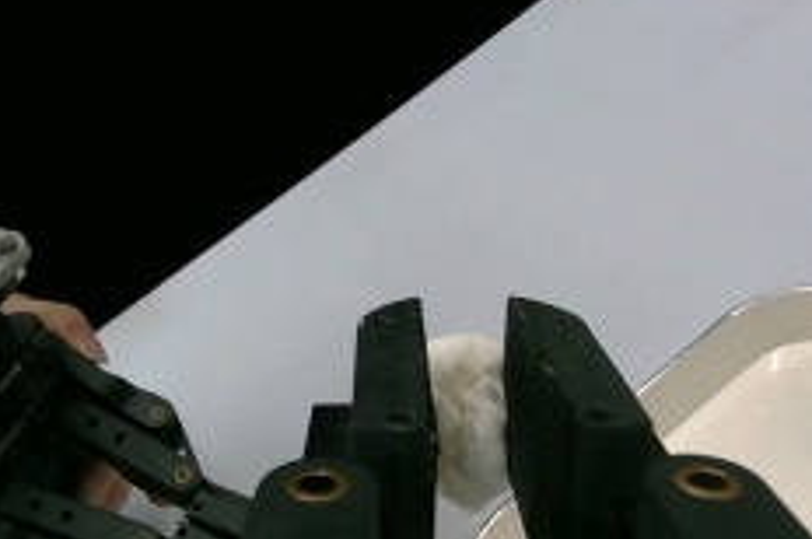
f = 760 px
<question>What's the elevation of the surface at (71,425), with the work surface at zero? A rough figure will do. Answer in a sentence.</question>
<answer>Relative to the work surface, the height of the surface at (71,425) is 10 cm.</answer>
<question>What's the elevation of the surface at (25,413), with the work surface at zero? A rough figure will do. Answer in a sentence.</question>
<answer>Relative to the work surface, the height of the surface at (25,413) is 11 cm.</answer>
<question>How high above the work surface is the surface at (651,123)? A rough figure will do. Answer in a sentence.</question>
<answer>Relative to the work surface, the height of the surface at (651,123) is 0 cm.</answer>
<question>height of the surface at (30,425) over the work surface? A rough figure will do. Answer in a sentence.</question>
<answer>Measured up from the work surface, the surface at (30,425) is at 11 cm.</answer>
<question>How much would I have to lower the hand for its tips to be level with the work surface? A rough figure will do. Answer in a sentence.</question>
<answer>To bring its tips level with the work surface, the hand must descend 13 cm.</answer>
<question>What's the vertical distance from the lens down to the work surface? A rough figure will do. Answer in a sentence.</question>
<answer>The camera is 20 cm above the work surface.</answer>
